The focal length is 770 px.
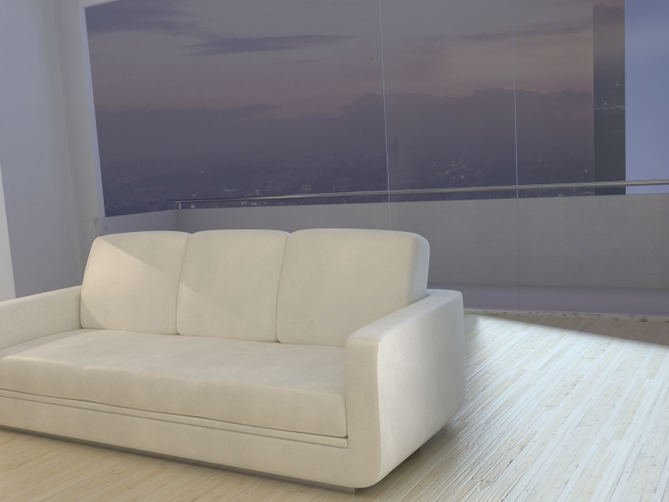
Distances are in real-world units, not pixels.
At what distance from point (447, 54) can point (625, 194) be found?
158 centimetres

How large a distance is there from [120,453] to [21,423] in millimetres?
603

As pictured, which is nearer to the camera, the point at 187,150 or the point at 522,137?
the point at 522,137

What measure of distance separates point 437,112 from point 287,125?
5.64 m

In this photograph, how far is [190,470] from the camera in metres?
2.92

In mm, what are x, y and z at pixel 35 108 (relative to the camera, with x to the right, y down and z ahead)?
(-2786, -1327, 7177)

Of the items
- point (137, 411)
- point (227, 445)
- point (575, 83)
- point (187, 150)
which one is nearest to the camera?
point (227, 445)

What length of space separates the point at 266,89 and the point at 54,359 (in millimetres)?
8118

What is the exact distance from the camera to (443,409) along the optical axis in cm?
299

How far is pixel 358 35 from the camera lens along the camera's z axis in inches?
437

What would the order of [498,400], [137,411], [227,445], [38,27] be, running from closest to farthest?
[227,445] → [137,411] → [498,400] → [38,27]

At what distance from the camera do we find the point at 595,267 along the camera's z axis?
17.1ft

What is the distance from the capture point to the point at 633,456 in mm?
2821

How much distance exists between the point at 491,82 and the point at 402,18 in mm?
835

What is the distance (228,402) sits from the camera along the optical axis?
280cm

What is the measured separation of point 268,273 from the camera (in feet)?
11.2

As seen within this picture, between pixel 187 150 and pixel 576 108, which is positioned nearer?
pixel 576 108

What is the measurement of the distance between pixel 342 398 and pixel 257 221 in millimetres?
5418

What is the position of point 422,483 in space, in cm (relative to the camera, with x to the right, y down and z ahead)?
(31, 82, 268)

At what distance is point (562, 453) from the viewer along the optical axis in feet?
9.46

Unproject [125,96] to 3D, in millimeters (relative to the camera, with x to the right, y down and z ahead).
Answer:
(-2880, -2121, 10593)

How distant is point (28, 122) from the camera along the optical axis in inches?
280

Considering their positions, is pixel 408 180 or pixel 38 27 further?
pixel 38 27
